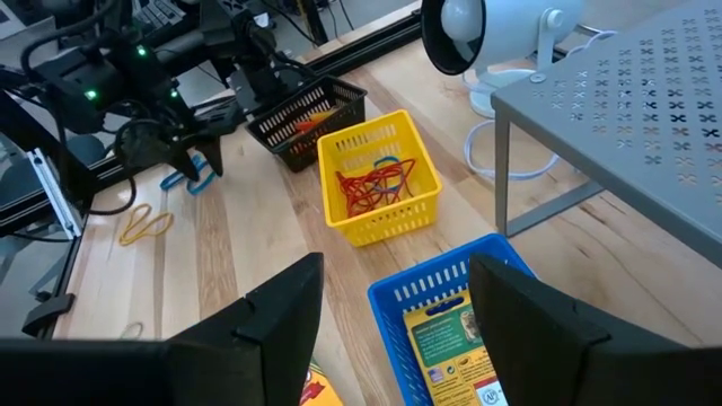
Input: would 0.5 meters of forward travel leave the gripper short of the yellow tray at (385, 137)
Answer yes or no.
Output: no
Input: Determine the displacement, expressed in the gripper frame, that brings the fingertips to the blue basket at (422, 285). Report lengths in metres. Reply in plain English.
Output: Measured from the fingertips in the gripper frame, the blue basket lies 0.038 meters right, 0.109 meters down and 0.156 meters forward.
